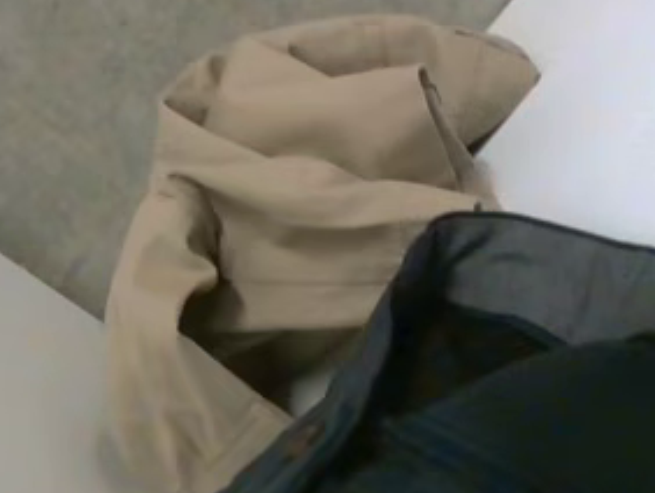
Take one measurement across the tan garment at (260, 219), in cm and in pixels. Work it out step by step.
Real size ≈ 28.3 cm
Endpoints: (106, 381), (447, 25)
Apparent size = √((447 - 106)² + (381 - 25)²) = 493 px
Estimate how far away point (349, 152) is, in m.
0.449
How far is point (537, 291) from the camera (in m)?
0.348
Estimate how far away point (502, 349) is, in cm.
33.5
